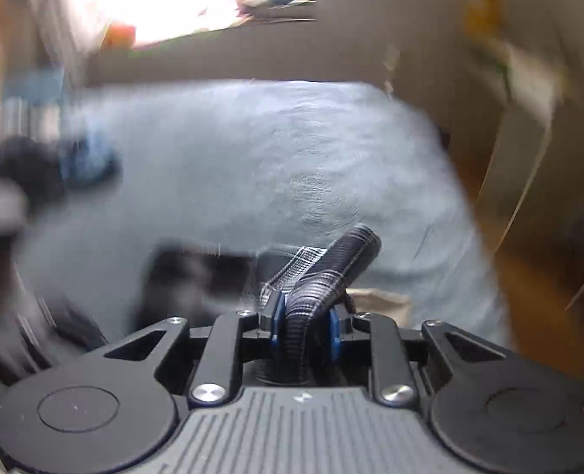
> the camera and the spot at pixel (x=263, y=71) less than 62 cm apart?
no
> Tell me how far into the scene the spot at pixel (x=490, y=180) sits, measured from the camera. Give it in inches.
41.1
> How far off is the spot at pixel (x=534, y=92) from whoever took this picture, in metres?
0.671
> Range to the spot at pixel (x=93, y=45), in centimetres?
136.6
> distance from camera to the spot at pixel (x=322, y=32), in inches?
46.7
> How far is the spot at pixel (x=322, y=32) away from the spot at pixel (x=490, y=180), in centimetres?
94.1
